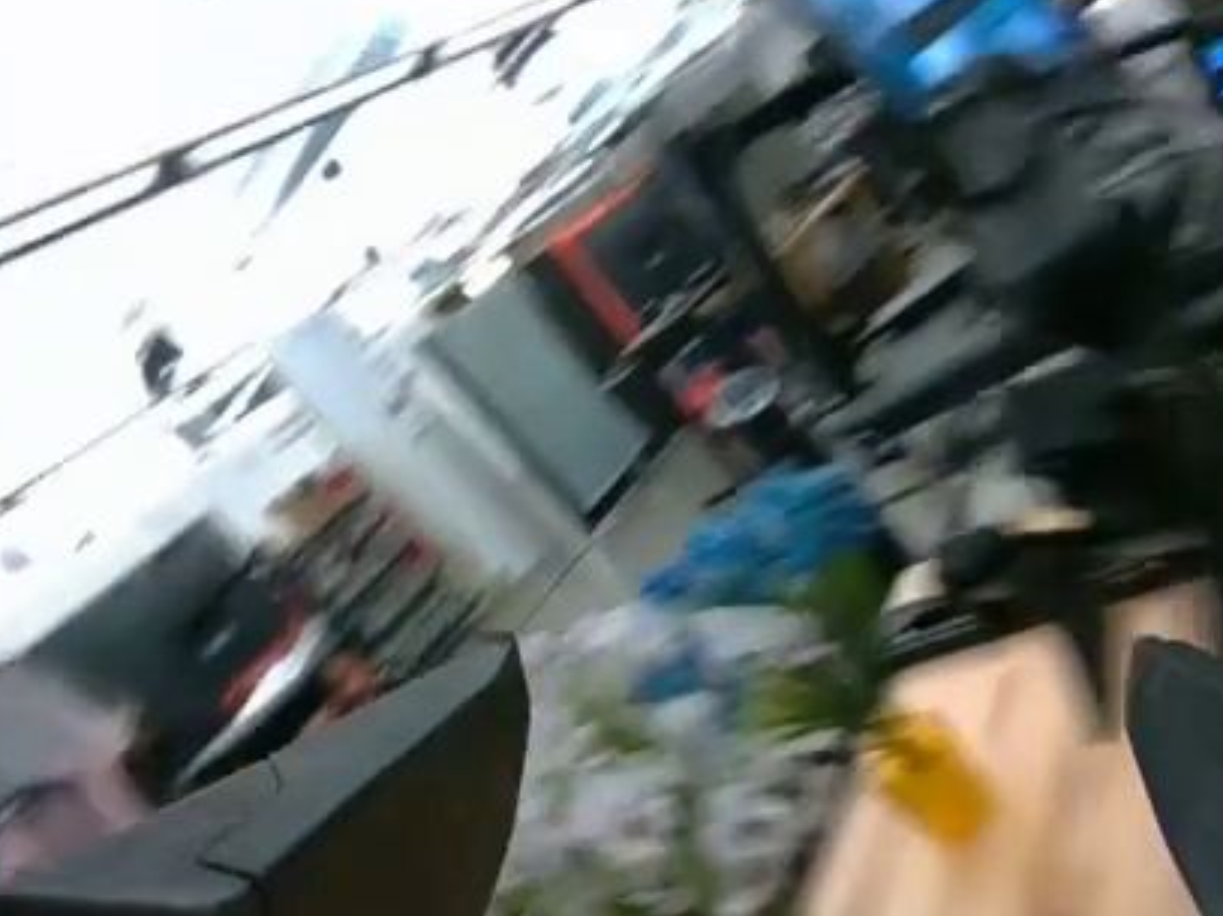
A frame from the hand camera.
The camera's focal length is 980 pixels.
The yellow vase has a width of 6.1 centimeters.
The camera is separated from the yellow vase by 69.9 centimeters.
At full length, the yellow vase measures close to 10.4 centimeters.
